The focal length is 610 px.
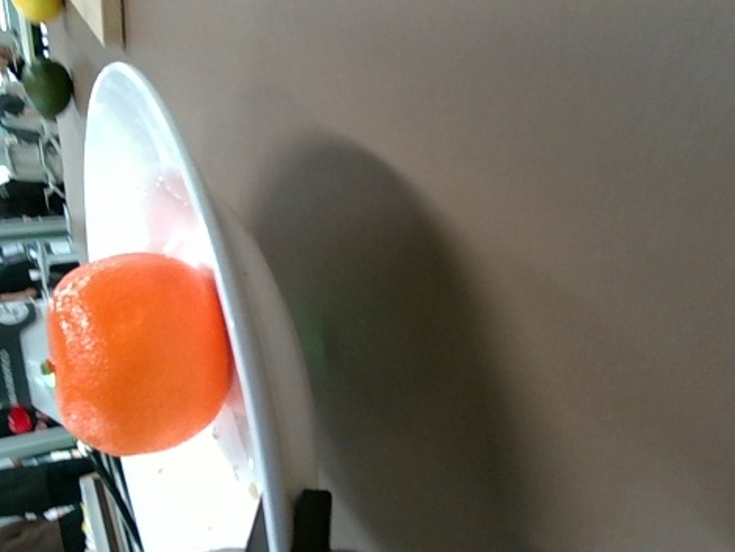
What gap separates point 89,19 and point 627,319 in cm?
57.1

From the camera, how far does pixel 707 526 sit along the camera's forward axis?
0.10 meters

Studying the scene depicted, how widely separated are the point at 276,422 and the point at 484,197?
0.07m

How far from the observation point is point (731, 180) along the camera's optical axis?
92 millimetres

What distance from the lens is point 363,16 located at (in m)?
0.17

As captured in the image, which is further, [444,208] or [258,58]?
[258,58]

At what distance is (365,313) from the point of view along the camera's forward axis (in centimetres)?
19.4

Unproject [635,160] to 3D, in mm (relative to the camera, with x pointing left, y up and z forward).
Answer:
(-45, 19, 105)

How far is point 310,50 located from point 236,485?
0.16 metres

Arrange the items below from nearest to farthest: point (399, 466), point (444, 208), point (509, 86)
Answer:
point (509, 86) < point (444, 208) < point (399, 466)

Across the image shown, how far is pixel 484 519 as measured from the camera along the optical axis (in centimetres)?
15.2

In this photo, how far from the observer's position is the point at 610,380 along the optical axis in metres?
0.11

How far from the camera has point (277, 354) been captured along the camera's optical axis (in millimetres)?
145

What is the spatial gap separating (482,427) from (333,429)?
0.291 ft

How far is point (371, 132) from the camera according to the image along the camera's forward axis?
17.8 cm

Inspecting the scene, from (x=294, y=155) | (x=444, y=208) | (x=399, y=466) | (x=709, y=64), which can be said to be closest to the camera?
(x=709, y=64)

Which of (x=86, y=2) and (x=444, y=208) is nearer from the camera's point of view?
(x=444, y=208)

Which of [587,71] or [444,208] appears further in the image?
[444,208]

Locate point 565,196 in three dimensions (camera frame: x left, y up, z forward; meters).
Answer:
(-0.038, 0.015, 0.119)

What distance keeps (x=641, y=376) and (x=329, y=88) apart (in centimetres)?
13.3

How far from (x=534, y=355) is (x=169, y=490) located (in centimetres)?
19.6

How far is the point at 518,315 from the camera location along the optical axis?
13.4 centimetres

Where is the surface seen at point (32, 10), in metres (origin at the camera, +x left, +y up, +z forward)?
(0.449, 0.356, 0.801)
